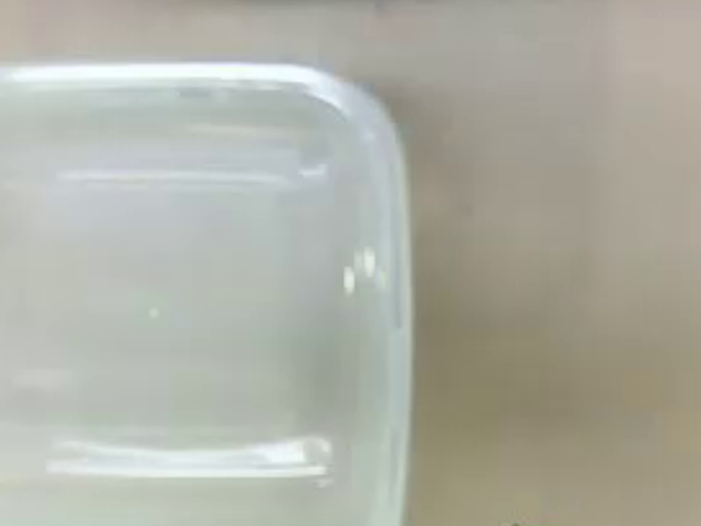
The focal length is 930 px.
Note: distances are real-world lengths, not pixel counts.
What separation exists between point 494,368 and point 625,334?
0.06 m

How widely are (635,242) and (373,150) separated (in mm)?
155

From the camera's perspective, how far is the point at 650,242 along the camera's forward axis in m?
0.39

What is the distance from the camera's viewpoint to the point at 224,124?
390mm

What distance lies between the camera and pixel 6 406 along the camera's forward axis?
0.41 m

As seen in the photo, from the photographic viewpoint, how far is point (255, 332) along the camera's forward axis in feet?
1.33

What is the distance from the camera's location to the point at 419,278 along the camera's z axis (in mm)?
399

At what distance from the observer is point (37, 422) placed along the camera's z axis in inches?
16.37

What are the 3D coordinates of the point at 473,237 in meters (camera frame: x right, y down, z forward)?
(0.052, -0.011, 0.395)

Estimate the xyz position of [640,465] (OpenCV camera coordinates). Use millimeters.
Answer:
(135, 90, 409)

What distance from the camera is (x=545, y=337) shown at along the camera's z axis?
0.40 m

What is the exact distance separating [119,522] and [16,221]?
0.493 feet

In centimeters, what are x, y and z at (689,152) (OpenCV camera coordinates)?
(14.7, -4.9, 38.5)

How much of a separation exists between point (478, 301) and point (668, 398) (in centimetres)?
9.9

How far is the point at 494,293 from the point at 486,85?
0.288ft

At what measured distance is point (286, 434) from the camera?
1.352 feet

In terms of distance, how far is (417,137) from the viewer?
388mm

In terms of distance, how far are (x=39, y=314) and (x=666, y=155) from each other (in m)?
0.28
